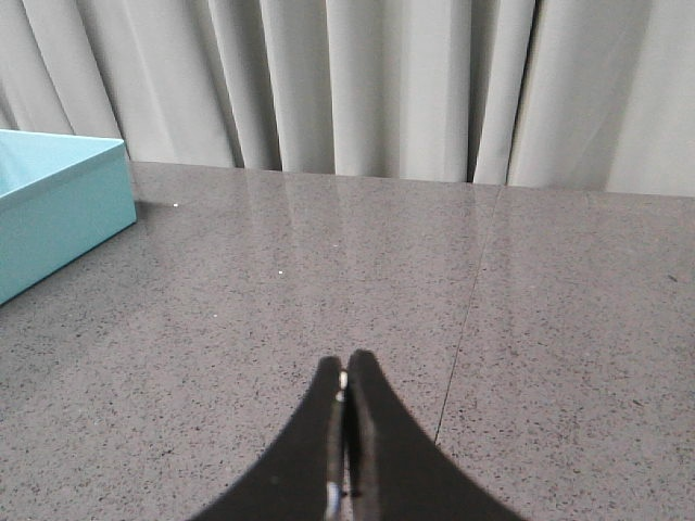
the spot at (x=295, y=204) minus the spot at (x=151, y=290) depth:
16cm.
distance camera to the spot at (x=189, y=372):
42cm.
3D dist the spot at (x=489, y=308) to the spot at (x=399, y=173):
33cm.
the spot at (x=554, y=153) range from camera:
66cm.
